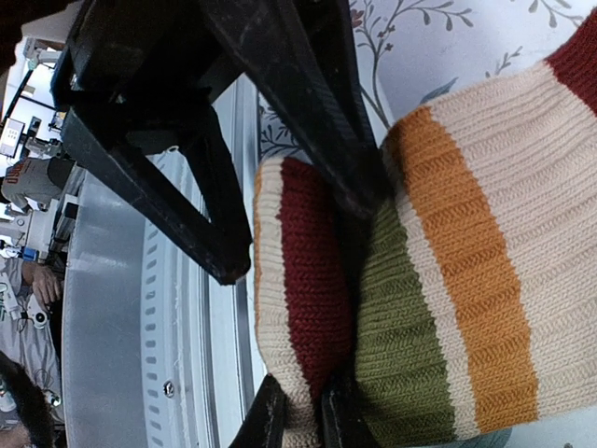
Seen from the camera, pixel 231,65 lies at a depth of 11.1 centimetres.
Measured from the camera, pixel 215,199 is 11.1 centimetres away.
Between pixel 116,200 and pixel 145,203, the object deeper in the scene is pixel 116,200.
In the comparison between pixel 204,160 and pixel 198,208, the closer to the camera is pixel 204,160.
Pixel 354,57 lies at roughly 8.6 centimetres from the camera.
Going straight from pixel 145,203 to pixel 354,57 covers 7.6 centimetres.
